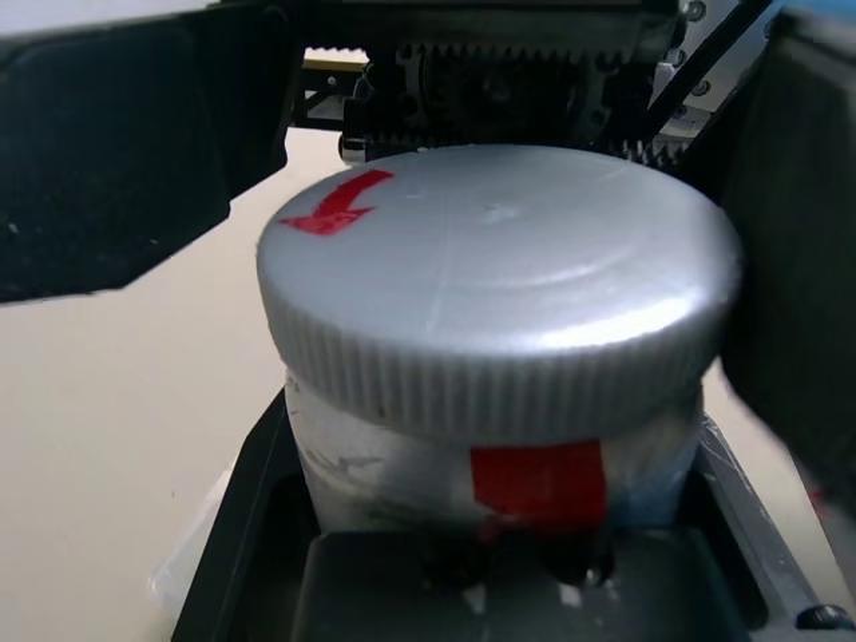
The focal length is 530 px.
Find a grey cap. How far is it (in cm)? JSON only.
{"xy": [491, 294], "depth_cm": 5.5}
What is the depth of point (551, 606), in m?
0.054
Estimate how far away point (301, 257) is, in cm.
6.3
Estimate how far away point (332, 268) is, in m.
0.061
